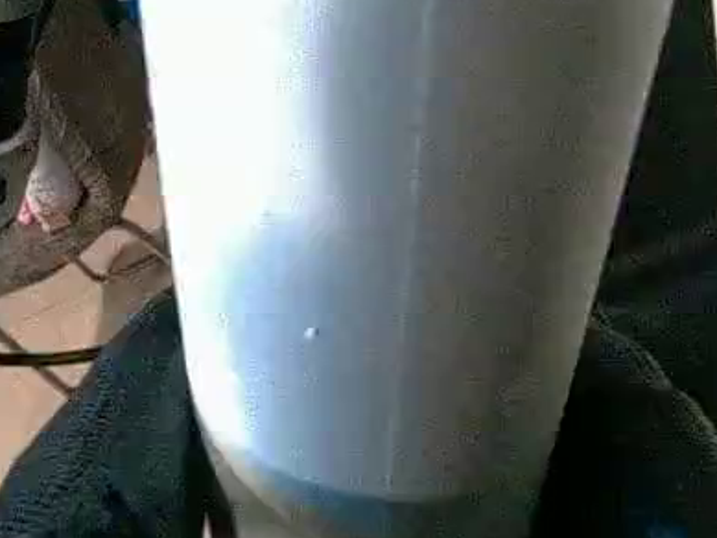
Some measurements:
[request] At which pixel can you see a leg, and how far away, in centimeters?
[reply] (413, 146), 5 centimetres
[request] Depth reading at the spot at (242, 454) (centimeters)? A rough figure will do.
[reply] 7
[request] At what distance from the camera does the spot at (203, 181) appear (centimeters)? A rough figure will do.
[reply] 5
